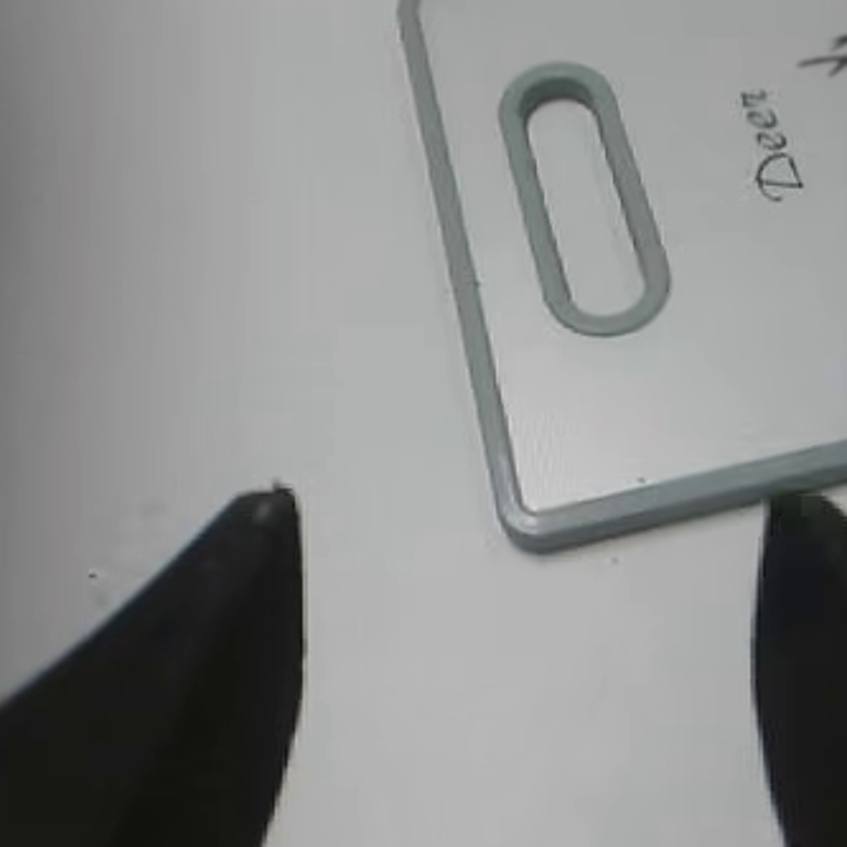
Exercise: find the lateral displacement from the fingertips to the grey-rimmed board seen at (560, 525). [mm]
Right: 12mm
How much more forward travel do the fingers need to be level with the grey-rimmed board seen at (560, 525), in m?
0.19m
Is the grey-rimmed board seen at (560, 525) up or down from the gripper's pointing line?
Down
